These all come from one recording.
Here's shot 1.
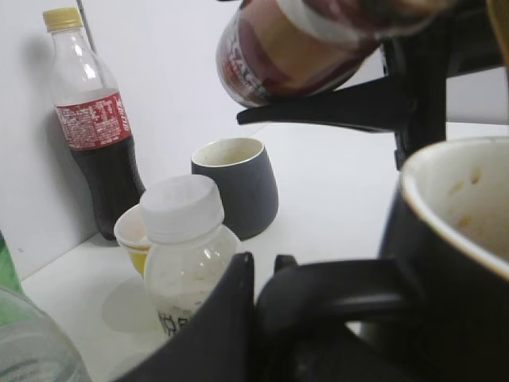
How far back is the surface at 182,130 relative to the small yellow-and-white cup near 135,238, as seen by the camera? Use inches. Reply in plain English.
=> The surface at 182,130 is more remote from the camera than the small yellow-and-white cup near 135,238 by 10.7 inches.
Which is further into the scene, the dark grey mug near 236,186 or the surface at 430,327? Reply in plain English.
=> Of the dark grey mug near 236,186 and the surface at 430,327, the more distant from the viewpoint is the dark grey mug near 236,186.
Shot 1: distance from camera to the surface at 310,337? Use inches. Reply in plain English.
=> The estimated depth of the surface at 310,337 from the camera is 2.9 inches.
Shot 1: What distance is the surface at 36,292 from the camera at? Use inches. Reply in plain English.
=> The picture puts the surface at 36,292 at a depth of 14.7 inches.
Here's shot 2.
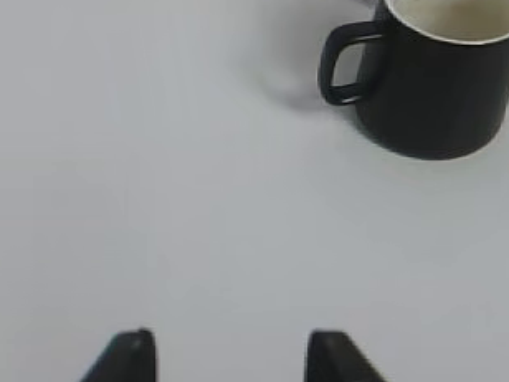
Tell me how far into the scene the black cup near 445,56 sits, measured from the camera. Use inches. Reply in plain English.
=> From where the picture was taken, the black cup near 445,56 is about 17.1 inches away.
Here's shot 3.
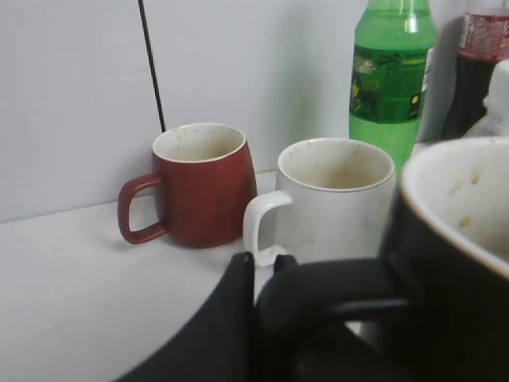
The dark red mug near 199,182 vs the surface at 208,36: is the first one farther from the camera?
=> No
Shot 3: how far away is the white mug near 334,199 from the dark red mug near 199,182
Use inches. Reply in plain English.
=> The 3D distance between the dark red mug near 199,182 and the white mug near 334,199 comes to 4.2 inches.
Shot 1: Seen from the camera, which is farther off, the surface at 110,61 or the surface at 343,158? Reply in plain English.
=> Ranking the surface at 110,61 and the surface at 343,158 by depth, the farther comes out as the surface at 343,158.
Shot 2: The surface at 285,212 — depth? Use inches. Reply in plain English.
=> The camera sees the surface at 285,212 at a depth of 18.0 inches.
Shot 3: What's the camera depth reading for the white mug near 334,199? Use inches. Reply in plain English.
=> The estimated depth of the white mug near 334,199 from the camera is 9.8 inches.
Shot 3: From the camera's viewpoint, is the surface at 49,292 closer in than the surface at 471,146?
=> No
